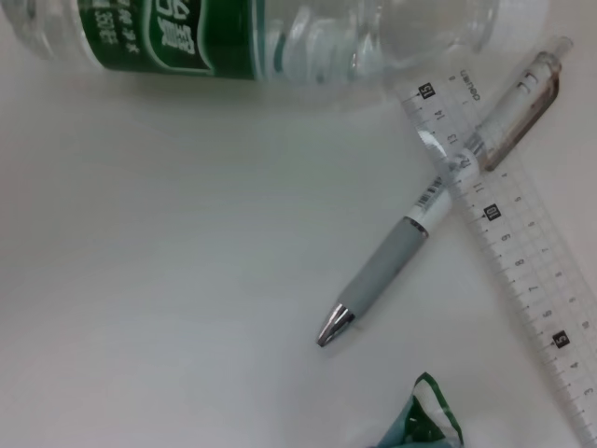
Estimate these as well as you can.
[request] How far from the camera would you say the surface at (486, 394) is? Use inches.
[reply] 7.8
[request] Where along the depth axis is the ruler at (521, 270), counting from the camera? Use inches.
[reply] 8.0
[request] Roughly how far is the surface at (90, 262) from the ruler at (521, 270) in the actual scene? Use inches.
[reply] 6.2
[request] Please determine how far apart the pen at (438, 200) and the wrapper at (425, 424) are. Use inches.
[reply] 3.0
[request] In this image, is the wrapper at (425, 424) over 5.2 inches away from the camera? Reply YES or NO.
[reply] YES
[request] The bottle at (233, 33) — depth? Use inches.
[reply] 7.2
